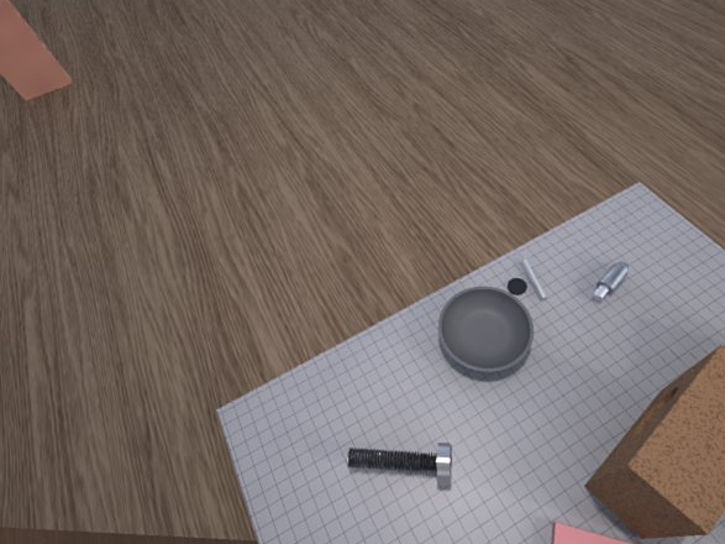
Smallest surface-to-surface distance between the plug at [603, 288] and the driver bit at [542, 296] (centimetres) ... 4.1 cm
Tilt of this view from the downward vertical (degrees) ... 34 deg
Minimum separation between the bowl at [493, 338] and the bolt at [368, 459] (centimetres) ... 6.4 cm
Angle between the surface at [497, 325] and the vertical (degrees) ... 89 deg
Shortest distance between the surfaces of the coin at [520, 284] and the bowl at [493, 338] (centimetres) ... 1.9 cm
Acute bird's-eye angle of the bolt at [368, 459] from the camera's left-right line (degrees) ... 7 deg
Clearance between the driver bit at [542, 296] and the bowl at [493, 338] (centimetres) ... 2.9 cm
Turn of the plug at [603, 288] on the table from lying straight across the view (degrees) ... 43 deg
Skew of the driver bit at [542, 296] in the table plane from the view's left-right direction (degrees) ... 78 deg
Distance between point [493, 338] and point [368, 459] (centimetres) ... 15.4 cm
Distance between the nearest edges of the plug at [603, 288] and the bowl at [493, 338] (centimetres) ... 6.9 cm
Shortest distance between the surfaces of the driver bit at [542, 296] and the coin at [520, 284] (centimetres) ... 0.5 cm
